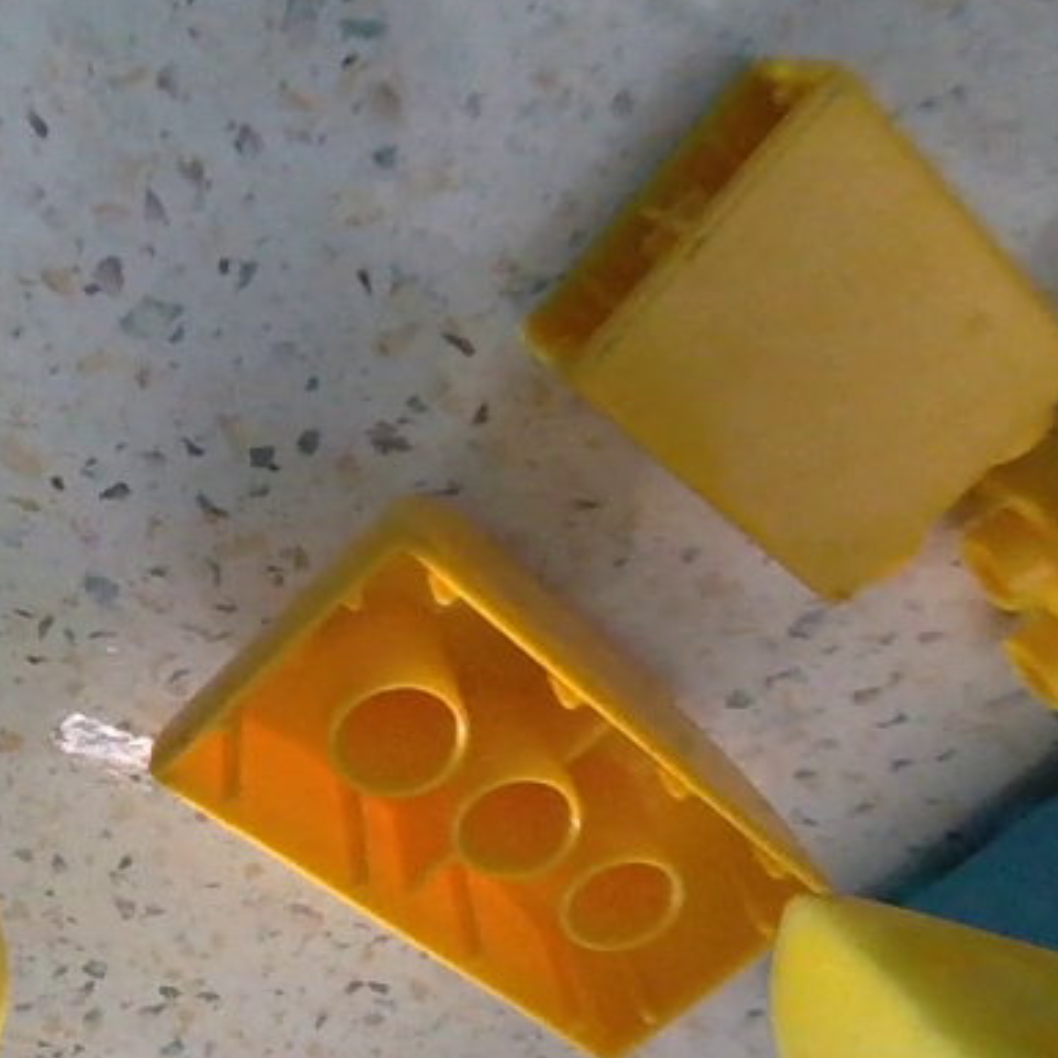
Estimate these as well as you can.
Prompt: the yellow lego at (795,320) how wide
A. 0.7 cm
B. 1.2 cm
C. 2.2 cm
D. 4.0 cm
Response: D

